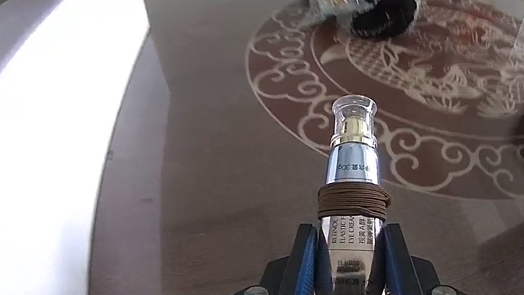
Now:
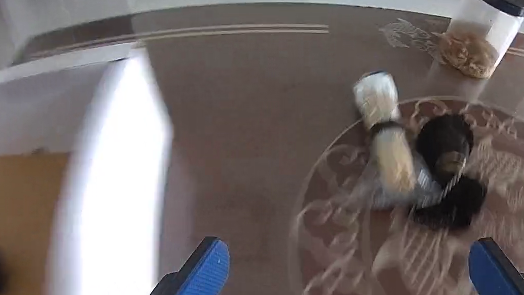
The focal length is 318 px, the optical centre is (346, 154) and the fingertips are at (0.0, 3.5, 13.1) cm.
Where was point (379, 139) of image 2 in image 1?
out of view
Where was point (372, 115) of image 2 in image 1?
out of view
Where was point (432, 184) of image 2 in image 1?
[363, 2]
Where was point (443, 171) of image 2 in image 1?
out of view
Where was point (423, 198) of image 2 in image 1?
[355, 10]
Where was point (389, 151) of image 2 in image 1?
out of view
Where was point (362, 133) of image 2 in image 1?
[305, 3]
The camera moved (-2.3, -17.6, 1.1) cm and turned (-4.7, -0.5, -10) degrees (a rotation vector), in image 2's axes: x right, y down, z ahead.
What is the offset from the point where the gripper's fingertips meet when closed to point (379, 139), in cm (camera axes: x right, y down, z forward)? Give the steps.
Match in image 1: out of view, so can't triangulate
Depth by eye ~ 25.1 cm
Right of the camera = (x - centre x) * depth / focal length = (379 - 346) * 25.1 / 318 = 2.6 cm
Down from the camera = (y - centre y) * depth / focal length = (139 - 154) * 25.1 / 318 = -1.2 cm
From the fingertips = (right, down, depth) - fingertips = (2.6, -1.2, 25.1) - (0.0, 3.5, 13.1) = (2.6, -4.7, 12.0) cm
Would closing now pinch that exact spot? no
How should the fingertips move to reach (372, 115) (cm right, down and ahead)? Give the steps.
Match in image 1: out of view, so can't triangulate
Depth by eye ~ 26.8 cm
Right of the camera = (x - centre x) * depth / focal length = (372 - 346) * 26.8 / 318 = 2.2 cm
Down from the camera = (y - centre y) * depth / focal length = (115 - 154) * 26.8 / 318 = -3.3 cm
From the fingertips = (right, down, depth) - fingertips = (2.2, -3.3, 26.8) - (0.0, 3.5, 13.1) = (2.2, -6.8, 13.7) cm
Would closing now pinch that exact spot? no
